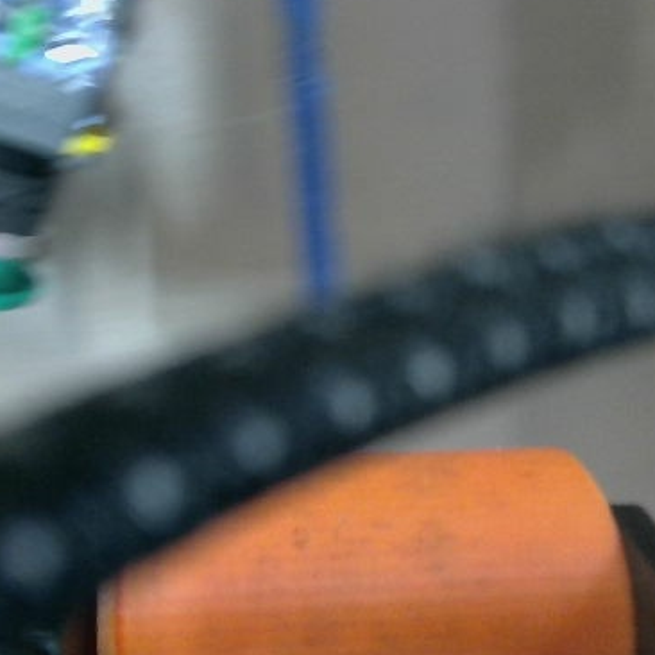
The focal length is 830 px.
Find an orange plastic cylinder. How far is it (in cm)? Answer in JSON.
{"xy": [478, 553], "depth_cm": 11.4}
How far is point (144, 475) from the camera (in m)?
0.130
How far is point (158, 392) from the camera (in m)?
0.151
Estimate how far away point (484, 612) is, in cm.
11.0
